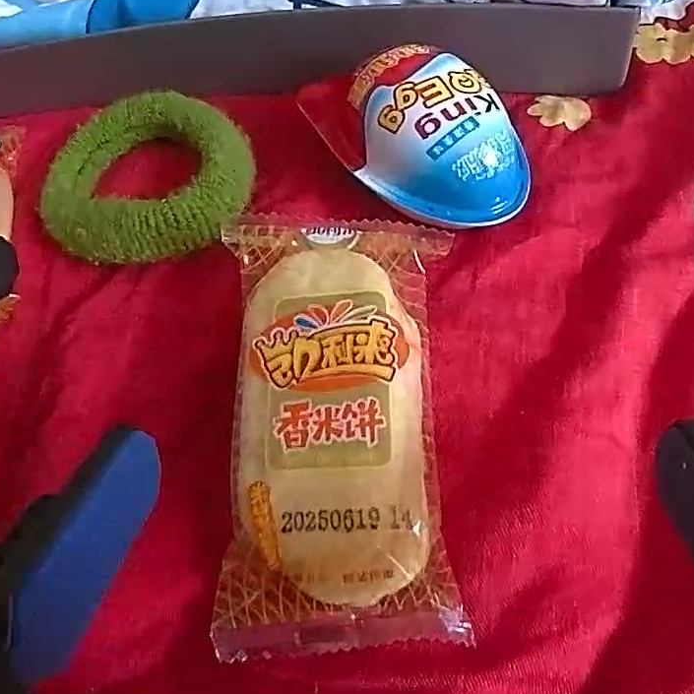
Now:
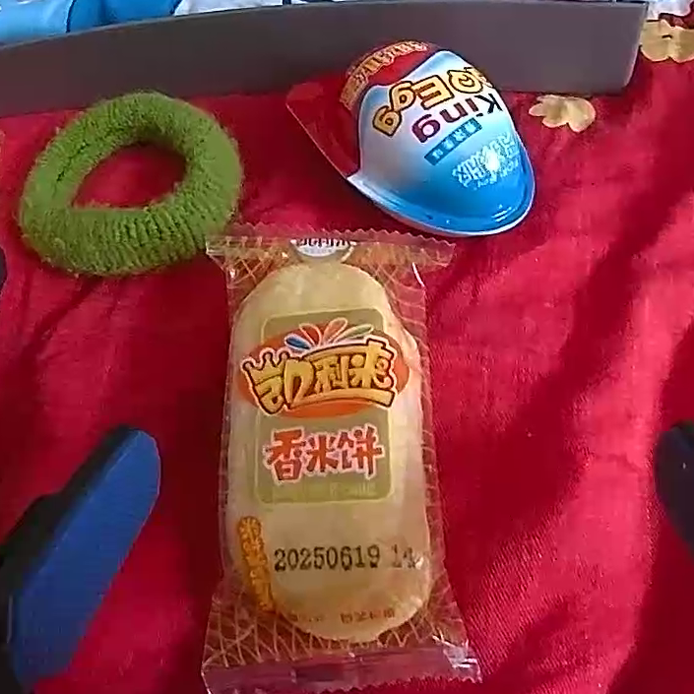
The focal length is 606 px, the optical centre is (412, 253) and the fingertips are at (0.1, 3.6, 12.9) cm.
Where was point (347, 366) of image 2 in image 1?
[352, 344]
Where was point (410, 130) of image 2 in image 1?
[412, 127]
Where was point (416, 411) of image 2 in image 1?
[416, 387]
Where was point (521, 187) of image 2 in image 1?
[517, 181]
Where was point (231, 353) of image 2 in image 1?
[244, 333]
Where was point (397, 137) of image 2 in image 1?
[400, 134]
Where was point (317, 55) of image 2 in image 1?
[326, 57]
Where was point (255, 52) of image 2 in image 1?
[267, 54]
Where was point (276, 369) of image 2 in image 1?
[285, 347]
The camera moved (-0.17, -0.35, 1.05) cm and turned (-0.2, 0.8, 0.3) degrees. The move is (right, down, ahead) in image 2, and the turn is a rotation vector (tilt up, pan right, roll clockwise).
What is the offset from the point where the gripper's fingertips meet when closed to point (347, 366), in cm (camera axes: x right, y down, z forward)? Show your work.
Same point in image 1: (352, 344)
Lens distortion: small
Corrected for the turn = (352, 344) rotated by (0.2, -0.8, -0.3) degrees = (344, 342)
Parallax in y = 342 − 366 = -24 px
Pixels from centre = 342 − 253 = 89 px
Depth = (focal length × move down − pixels from centre × move ahead) ÷ parallax = (606 × (-0.35) − 89 × 1.05) ÷ (-24) = (-212.1 − 93.45) ÷ (-24) = -305.55 ÷ (-24) = 12.7 cm
Right of the camera = (x − centre x) × depth ÷ focal length = (347 − 412) × 12.7 ÷ 606 = -1.4 cm
Down from the camera = (y − centre y) × depth ÷ focal length = (366 − 253) × 12.7 ÷ 606 = 2.4 cm
From the fingertips = (right, down, depth) − fingertips = (-1.4, 2.4, 12.7) − (0.1, 3.6, 12.9) = (-1.5, -1.2, -0.2) cm
If I closed now, would that point be between the fingertips? maybe
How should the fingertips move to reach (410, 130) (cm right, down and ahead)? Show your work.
Same point in image 1: (412, 127)
Lens distortion: small
Corrected for the turn = (412, 127) rotated by (0.2, -0.8, -0.3) degrees = (403, 125)
Parallax in x = 403 − 410 = -7 px, too small to triangulate
Depth by eye ≈ 14.9 cm
Right of the camera = (x − centre x) × depth ÷ focal length = (410 − 412) × 14.9 ÷ 606 = 0.0 cm
Down from the camera = (y − centre y) × depth ÷ focal length = (130 − 253) × 14.9 ÷ 606 = -3.0 cm
From the fingertips = (right, down, depth) − fingertips = (0.0, -3.0, 14.9) − (0.1, 3.6, 12.9) = (-0.1, -6.6, 2.0) cm
If I closed now, would that point be between the fingertips? no
